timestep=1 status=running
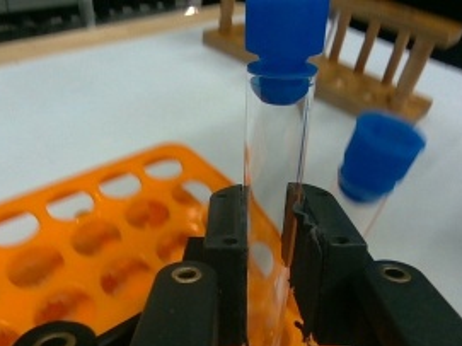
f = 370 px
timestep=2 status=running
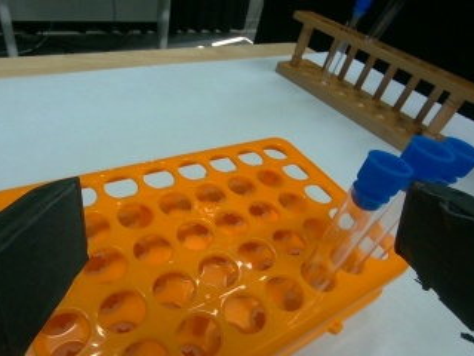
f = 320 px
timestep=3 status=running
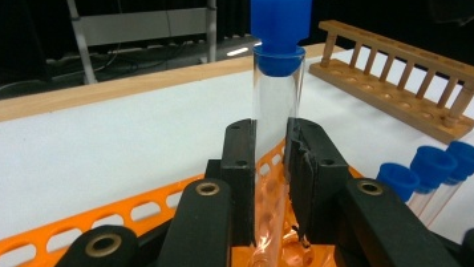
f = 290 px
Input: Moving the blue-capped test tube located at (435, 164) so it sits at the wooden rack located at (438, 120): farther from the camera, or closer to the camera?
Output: farther
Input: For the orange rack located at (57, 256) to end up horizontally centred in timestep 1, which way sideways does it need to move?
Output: right
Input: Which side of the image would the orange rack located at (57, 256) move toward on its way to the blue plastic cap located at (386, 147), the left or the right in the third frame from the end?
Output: right
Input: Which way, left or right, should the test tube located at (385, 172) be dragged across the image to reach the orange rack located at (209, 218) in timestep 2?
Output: left
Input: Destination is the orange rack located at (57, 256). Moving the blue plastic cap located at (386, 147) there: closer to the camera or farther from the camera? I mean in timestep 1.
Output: farther
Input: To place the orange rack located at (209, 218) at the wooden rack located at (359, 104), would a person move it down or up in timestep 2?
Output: up
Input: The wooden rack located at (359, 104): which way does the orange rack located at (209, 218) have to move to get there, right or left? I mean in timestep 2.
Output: right
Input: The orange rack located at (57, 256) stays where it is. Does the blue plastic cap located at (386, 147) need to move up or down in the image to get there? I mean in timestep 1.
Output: down
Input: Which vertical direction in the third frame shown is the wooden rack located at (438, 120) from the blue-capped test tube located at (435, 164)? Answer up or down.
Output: up
